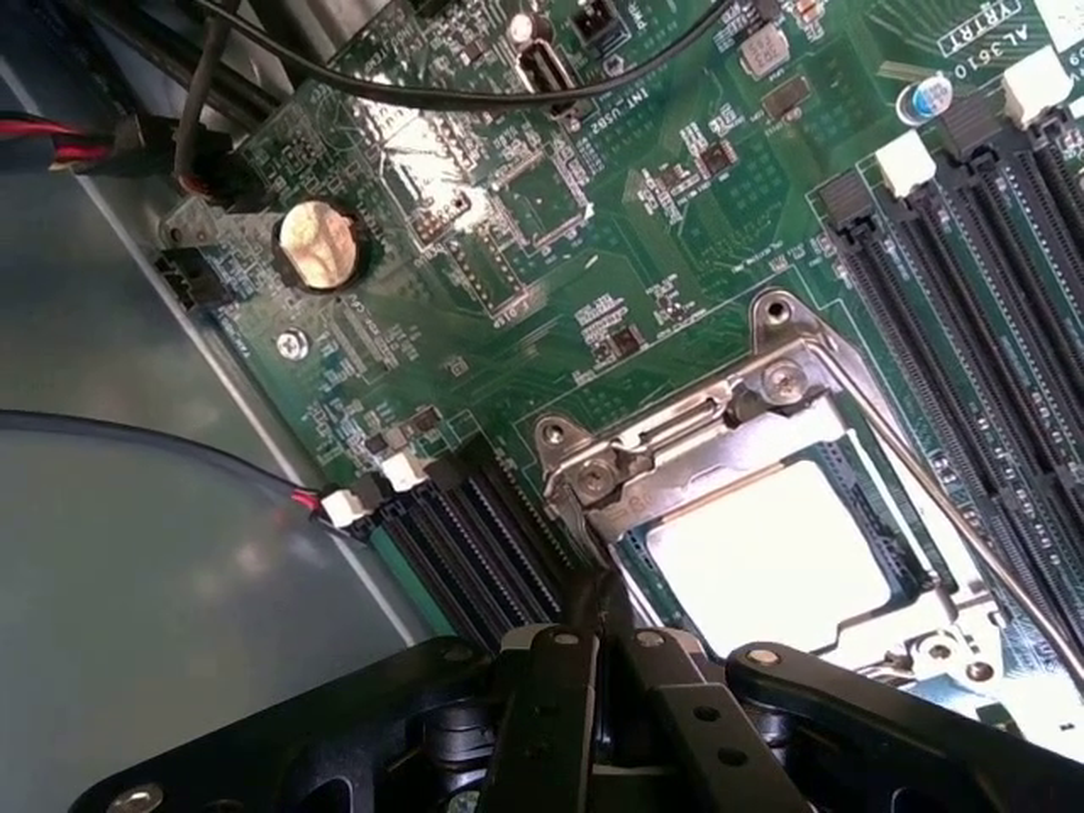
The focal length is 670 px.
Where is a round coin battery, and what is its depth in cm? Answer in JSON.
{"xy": [319, 243], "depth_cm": 15.3}
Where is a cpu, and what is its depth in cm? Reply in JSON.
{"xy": [771, 546], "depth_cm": 14.5}
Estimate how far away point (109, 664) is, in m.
0.116
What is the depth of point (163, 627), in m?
0.127
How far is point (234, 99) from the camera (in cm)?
15.9
